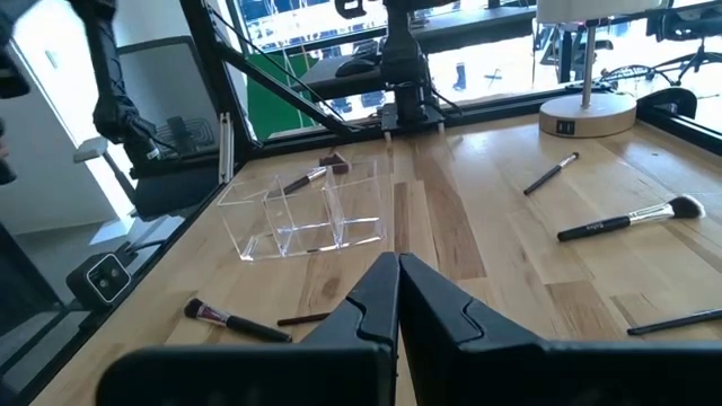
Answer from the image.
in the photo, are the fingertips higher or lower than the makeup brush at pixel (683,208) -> lower
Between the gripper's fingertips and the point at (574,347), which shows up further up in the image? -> the gripper's fingertips
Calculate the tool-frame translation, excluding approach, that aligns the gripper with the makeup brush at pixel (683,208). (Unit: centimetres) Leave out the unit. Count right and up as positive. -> (30.4, -7.6)
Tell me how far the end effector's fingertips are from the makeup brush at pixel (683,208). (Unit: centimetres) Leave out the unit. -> 39.7
